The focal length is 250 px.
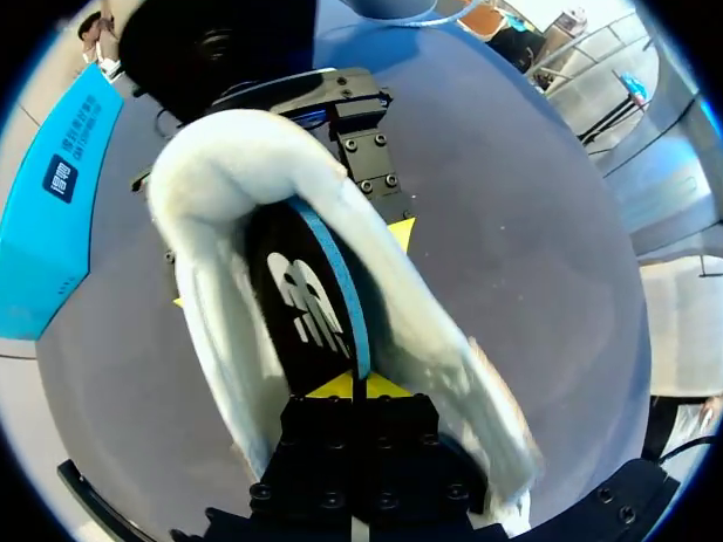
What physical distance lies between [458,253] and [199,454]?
0.833ft

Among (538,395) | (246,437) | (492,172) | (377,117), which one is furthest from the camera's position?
(492,172)

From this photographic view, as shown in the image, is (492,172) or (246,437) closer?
(246,437)

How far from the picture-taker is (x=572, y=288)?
0.541 feet

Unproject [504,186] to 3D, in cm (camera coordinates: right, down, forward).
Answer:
(12.3, -7.3, 18.0)

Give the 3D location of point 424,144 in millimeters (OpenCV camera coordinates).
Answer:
(53, -106, 183)

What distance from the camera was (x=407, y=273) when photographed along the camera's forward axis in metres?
0.072

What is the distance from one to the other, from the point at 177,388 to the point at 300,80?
0.211 m

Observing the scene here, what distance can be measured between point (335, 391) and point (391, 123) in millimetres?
204

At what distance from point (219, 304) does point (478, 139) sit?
236mm

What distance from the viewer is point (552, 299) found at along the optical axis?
0.531 feet

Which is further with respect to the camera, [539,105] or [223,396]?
[539,105]

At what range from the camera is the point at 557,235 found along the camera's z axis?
0.174 m

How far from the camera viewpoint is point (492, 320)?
15.6cm

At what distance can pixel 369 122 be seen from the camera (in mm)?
97

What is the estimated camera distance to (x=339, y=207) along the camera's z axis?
0.066 m

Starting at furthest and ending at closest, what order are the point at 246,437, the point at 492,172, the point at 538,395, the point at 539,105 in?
1. the point at 539,105
2. the point at 492,172
3. the point at 538,395
4. the point at 246,437

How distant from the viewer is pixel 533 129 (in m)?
0.203

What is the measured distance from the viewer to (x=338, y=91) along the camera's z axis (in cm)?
8.5

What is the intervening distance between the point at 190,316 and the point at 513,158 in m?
0.266

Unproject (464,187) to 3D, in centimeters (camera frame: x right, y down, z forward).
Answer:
(8.1, -6.6, 17.6)

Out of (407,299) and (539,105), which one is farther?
(539,105)

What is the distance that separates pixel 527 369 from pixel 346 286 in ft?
0.542
